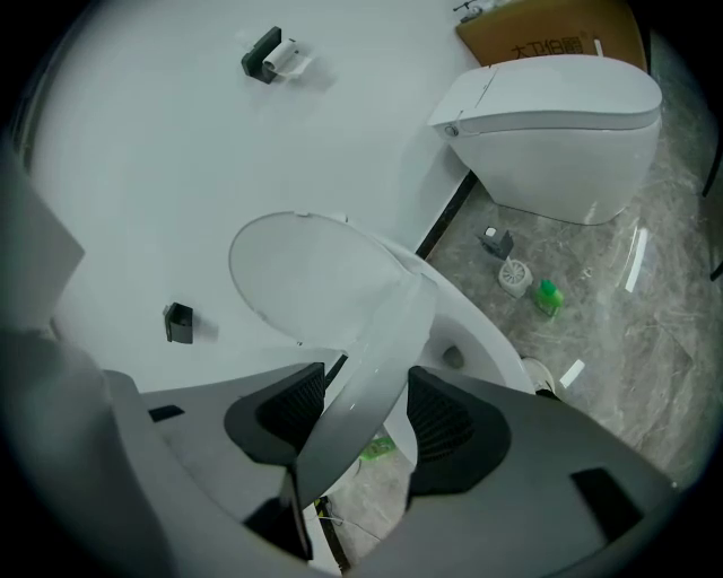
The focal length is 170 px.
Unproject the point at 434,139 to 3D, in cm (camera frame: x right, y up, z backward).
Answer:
(31.5, 63.1, -58.2)

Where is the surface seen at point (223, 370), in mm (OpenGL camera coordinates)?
(-884, -556, -841)

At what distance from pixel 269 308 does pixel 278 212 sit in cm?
24.4

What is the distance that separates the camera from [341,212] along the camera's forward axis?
0.64 meters

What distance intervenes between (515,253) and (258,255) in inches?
34.18

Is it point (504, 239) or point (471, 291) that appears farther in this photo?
point (471, 291)

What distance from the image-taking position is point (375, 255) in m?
0.40

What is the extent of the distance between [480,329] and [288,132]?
29.75 inches

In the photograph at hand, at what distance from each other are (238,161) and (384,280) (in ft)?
2.01

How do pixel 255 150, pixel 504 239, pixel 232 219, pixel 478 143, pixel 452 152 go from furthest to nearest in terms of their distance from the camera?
pixel 452 152
pixel 232 219
pixel 255 150
pixel 478 143
pixel 504 239

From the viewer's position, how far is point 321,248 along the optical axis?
1.239 ft

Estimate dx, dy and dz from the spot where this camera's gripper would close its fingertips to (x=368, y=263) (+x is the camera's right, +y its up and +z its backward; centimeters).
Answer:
(2.3, 10.2, -30.5)

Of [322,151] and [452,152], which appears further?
[452,152]

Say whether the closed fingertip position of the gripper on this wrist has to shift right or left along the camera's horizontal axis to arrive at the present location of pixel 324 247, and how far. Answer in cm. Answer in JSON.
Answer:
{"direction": "left", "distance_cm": 7.8}

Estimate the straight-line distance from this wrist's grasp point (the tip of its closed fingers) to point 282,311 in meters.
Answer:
0.38

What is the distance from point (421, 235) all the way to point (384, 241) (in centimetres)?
50.7

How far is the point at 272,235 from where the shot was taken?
344 millimetres

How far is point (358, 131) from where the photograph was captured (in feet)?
1.63

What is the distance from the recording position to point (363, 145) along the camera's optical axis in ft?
1.73

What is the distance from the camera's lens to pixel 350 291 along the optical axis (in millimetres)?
441

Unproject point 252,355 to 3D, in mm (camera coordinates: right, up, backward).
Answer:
(-642, -418, -859)

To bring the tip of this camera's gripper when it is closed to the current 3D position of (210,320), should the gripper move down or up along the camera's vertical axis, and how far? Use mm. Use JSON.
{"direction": "down", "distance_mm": 123}

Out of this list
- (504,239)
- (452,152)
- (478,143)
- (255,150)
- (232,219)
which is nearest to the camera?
(504,239)

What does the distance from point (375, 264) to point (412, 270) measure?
0.334ft

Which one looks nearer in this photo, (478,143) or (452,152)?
(478,143)

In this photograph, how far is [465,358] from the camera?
1.497 ft

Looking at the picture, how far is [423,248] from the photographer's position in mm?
866
